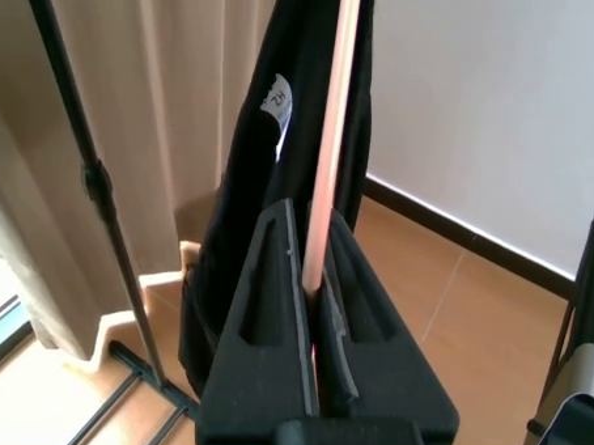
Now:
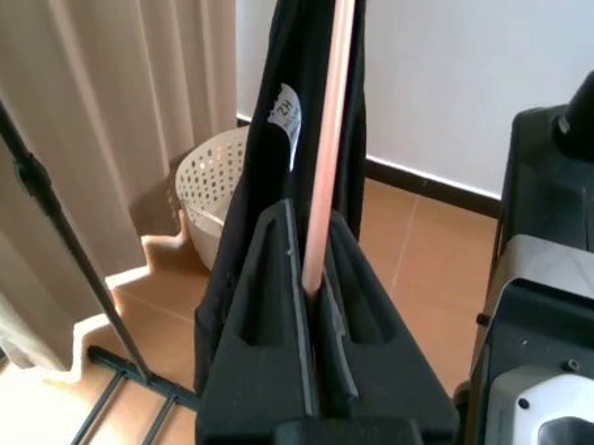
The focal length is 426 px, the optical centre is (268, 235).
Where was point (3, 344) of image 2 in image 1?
[33, 323]
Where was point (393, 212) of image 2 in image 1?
[435, 264]
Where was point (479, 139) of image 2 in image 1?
[541, 205]
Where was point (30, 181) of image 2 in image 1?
[94, 188]
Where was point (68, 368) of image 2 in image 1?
[88, 358]
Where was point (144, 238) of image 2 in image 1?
[183, 243]
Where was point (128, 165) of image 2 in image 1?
[184, 172]
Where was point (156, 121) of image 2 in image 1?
[218, 134]
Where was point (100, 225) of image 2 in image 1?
[145, 226]
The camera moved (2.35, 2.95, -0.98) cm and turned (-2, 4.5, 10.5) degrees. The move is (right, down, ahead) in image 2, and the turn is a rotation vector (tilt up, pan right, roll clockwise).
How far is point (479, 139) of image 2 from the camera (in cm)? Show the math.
Same point in image 1: (541, 205)
Lens distortion: small
With the camera's turn undone = (541, 205) rotated by (2, -4.5, -10.5) degrees = (487, 147)
Shift in x = 487 − 479 = 8 px, too small to triangulate
Estimated depth ≈ 144.9 cm
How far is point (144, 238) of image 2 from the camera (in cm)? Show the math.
Same point in image 1: (183, 243)
Lens distortion: small
With the camera's turn undone = (183, 243) rotated by (2, -4.5, -10.5) degrees = (149, 247)
Shift in y = 247 − 238 = 9 px, too small to triangulate
Estimated depth ≈ 147.2 cm
